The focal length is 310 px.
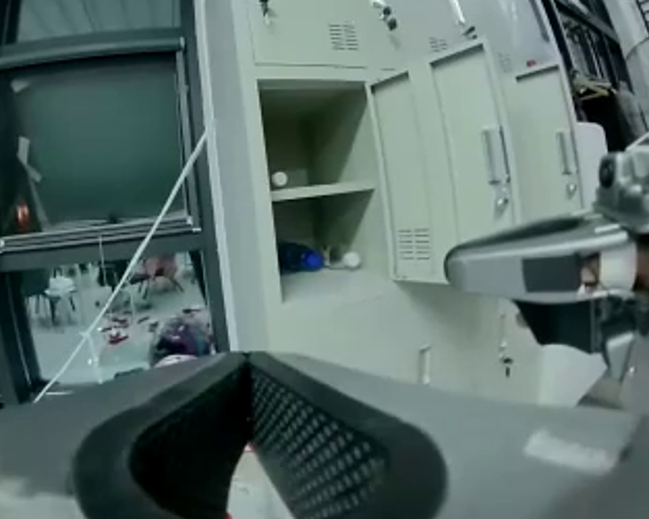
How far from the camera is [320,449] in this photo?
8.2 centimetres

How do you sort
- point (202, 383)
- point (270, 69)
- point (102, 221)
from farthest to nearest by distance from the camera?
point (102, 221) → point (270, 69) → point (202, 383)

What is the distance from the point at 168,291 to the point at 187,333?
0.22m

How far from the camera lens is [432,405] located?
0.264ft

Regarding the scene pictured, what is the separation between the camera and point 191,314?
4.558 feet

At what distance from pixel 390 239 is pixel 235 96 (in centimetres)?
42.7

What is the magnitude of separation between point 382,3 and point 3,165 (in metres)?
1.46

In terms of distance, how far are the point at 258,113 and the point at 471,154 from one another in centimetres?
38.2

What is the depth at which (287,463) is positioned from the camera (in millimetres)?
95

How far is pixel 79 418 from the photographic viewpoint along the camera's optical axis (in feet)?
0.19

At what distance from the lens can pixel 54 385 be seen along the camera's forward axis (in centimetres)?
111.2

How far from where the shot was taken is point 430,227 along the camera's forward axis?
0.61 metres

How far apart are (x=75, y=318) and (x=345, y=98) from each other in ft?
4.48

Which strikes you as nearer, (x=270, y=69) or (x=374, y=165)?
(x=270, y=69)

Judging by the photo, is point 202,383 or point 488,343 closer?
point 202,383

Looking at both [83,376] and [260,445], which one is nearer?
[260,445]

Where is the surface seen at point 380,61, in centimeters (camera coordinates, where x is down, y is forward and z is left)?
(-41.9, 60.8, -14.2)

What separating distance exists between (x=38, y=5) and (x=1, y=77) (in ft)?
1.52

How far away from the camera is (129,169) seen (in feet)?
3.59

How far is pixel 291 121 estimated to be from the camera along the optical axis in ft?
2.95

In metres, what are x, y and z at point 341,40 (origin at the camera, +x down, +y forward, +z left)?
(-0.446, 0.561, -0.057)

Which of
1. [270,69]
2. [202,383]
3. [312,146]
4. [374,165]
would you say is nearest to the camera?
[202,383]

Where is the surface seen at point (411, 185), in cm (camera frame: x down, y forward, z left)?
(-14.0, 62.1, -17.5)
